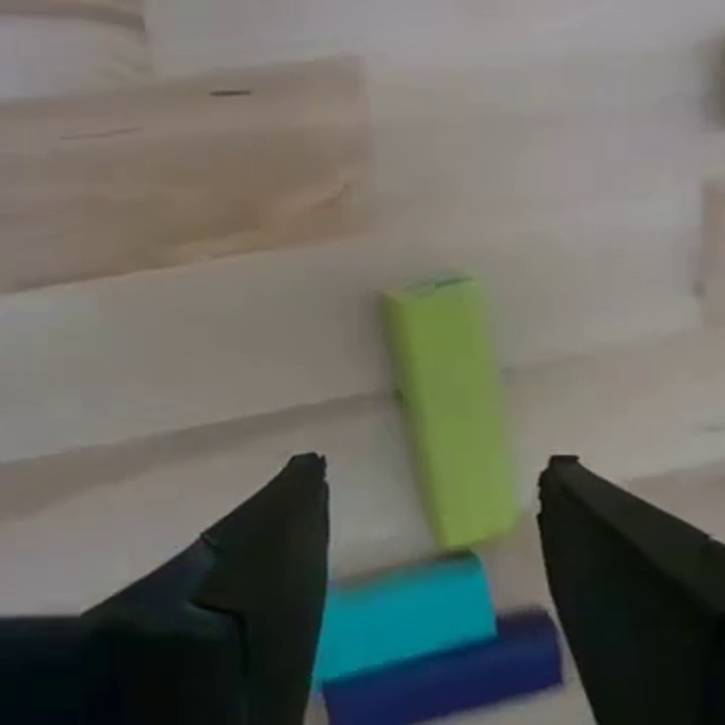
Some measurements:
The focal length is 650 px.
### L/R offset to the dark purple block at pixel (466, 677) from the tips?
Right by 1.8cm.

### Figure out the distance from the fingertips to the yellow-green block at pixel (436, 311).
6.8cm.

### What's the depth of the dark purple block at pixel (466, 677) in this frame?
20.5cm.

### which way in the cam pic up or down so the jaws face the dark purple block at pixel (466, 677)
Down.

